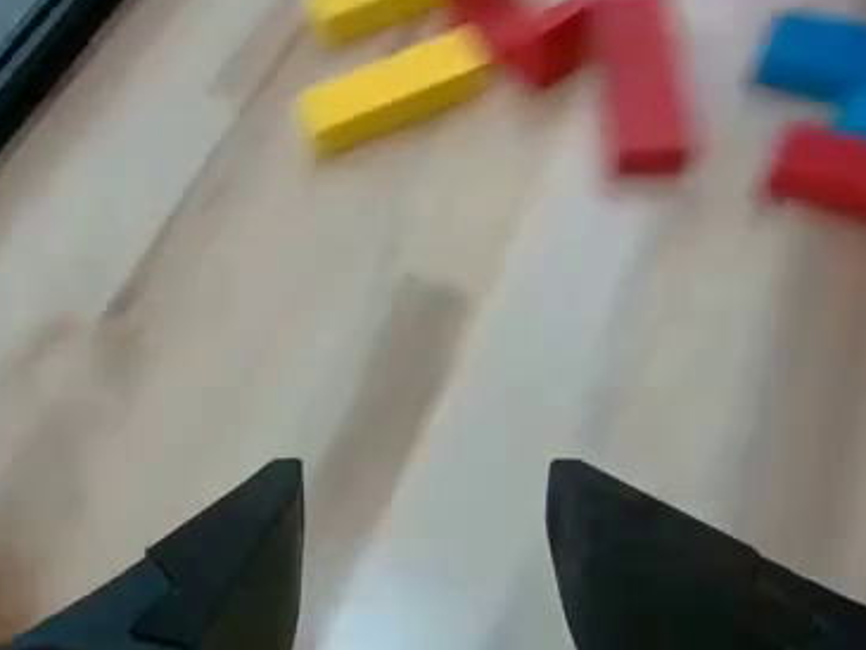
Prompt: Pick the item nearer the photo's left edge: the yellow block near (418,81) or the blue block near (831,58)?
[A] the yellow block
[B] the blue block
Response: [A]

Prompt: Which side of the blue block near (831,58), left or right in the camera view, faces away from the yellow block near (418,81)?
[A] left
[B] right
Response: [B]

